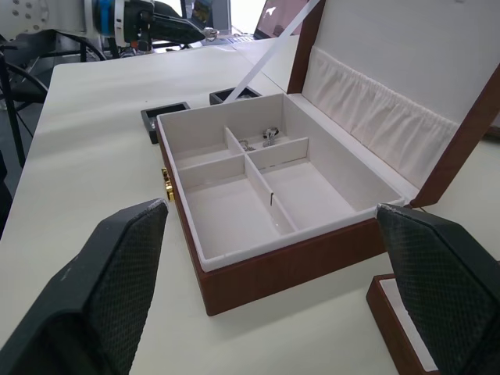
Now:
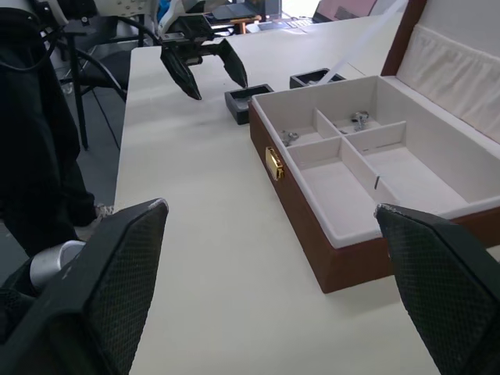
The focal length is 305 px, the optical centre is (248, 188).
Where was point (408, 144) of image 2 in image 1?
[312, 159]
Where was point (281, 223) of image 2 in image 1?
[178, 245]
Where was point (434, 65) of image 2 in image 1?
[329, 84]
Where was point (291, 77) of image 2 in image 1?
[211, 94]
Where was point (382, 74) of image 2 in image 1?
[288, 92]
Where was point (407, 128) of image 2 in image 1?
[309, 144]
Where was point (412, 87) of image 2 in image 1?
[314, 104]
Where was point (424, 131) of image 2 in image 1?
[321, 147]
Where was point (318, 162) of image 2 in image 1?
[223, 180]
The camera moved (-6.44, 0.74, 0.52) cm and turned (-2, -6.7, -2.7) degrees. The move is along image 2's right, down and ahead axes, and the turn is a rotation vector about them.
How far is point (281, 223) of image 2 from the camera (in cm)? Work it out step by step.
Match in image 1: (178, 245)
Lens distortion: small
With the camera's turn undone = (178, 245) rotated by (2, 6.7, 2.7) degrees = (213, 231)
Parallax in x = 213 - 281 = -68 px
Pixels from centre = 213 - 248 = -35 px
Depth = (focal length * move right - pixels from centre * move ahead) / parallax = (305 * (-6.44) - (-35) * 0.52) / (-68) = (-1964.2 - (-18.2)) / (-68) = -1946 / (-68) = 28.6 cm
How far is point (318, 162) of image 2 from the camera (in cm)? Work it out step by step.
Match in image 1: (223, 180)
Lens distortion: small
With the camera's turn undone = (223, 180) rotated by (2, 6.7, 2.7) degrees = (259, 169)
Parallax in x = 259 - 318 = -59 px
Pixels from centre = 259 - 248 = 11 px
Depth = (focal length * move right - pixels from centre * move ahead) / parallax = (305 * (-6.44) - 11 * 0.52) / (-59) = (-1964.2 - 5.72) / (-59) = -1969.92 / (-59) = 33.4 cm
